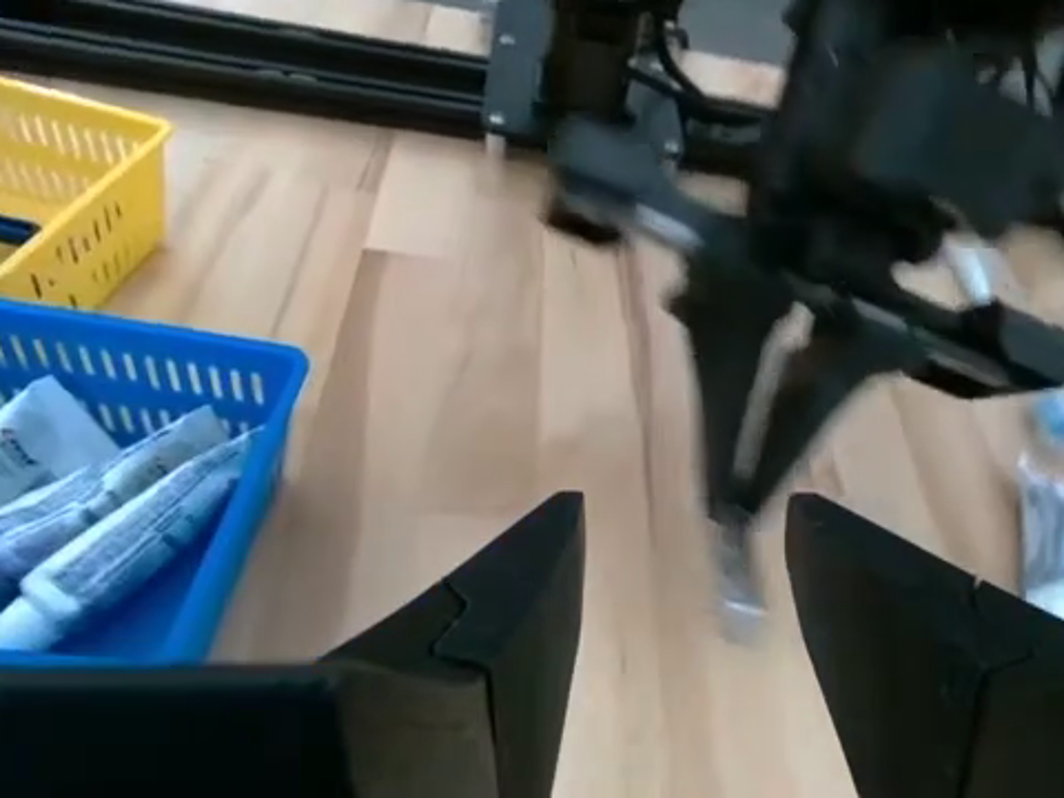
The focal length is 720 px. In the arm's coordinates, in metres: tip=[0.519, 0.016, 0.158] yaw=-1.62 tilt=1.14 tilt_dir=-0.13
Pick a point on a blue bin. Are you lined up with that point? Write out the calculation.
Blue bin: at (142, 369)
Where the gripper would land if lowered vertically: below the image
Gap right in the image ≈ -0.161 m
Gap up in the image ≈ 0.118 m
Image right, in the arm's axes = (cos(yaw), sin(yaw)) = (cos(-1.62), sin(-1.62)) = (-0.049, -0.999)
Image up, in the arm's axes = (-sin(yaw), cos(yaw)) = (0.999, -0.049)
Move = gap right × image right + gap up × image up = -0.161 × (-0.049, -0.999) + 0.118 × (0.999, -0.049) = (0.126, 0.155) m
Goal = tip + move = (0.519, 0.016) + (0.126, 0.155) = (0.645, 0.171) m
Length of the move = √(0.126² + 0.155²) = 0.200 m
Lined up (within 0.02 m)? 0.200 ≥ 0.02, so no
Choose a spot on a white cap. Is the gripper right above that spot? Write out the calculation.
White cap: at (21, 630)
Where the gripper would land if lowered vertically: below the image
Gap right in the image ≈ -0.163 m
Gap up in the image ≈ 0.034 m
Image right, in the arm's axes = (cos(yaw), sin(yaw)) = (cos(-1.62), sin(-1.62)) = (-0.049, -0.999)
Image up, in the arm's axes = (-sin(yaw), cos(yaw)) = (0.999, -0.049)
Move = gap right × image right + gap up × image up = -0.163 × (-0.049, -0.999) + 0.034 × (0.999, -0.049) = (0.042, 0.161) m
Goal = tip + move = (0.519, 0.016) + (0.042, 0.161) = (0.561, 0.177) m
Length of the move = √(0.042² + 0.161²) = 0.166 m
Lined up (within 0.02 m)? 0.166 ≥ 0.02, so no
